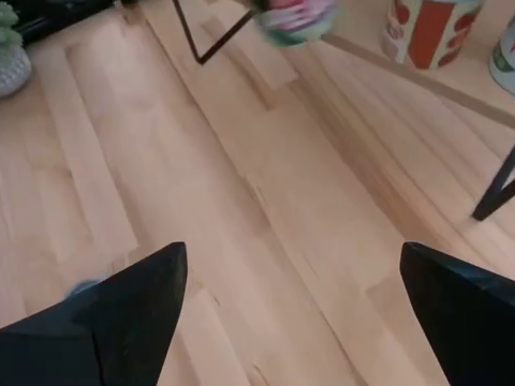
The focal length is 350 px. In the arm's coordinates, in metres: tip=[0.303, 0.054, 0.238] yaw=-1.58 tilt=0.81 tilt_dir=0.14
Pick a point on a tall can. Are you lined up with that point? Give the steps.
Tall can: pixel (427, 26)
Going straight down, the gripper lands at: (318, 322)
Offset right in the image ≈ 0.087 m
Offset up in the image ≈ 0.172 m
Image right, in the arm's axes = (cos(yaw), sin(yaw)) = (cos(-1.58), sin(-1.58)) = (-0.009, -1.000)
Image up, in the arm's axes = (-sin(yaw), cos(yaw)) = (1.000, -0.009)
Move = offset right · image right + offset up · image up = 0.087 · (-0.009, -1.000) + 0.172 · (1.000, -0.009) = (0.171, -0.089) m
Target = tip + move = (0.303, 0.054) + (0.171, -0.089) = (0.474, -0.035) m
Length of the move = √(0.171² + (-0.089)²) = 0.193 m
Lined up (within 0.02 m)? 0.193 ≥ 0.02, so no
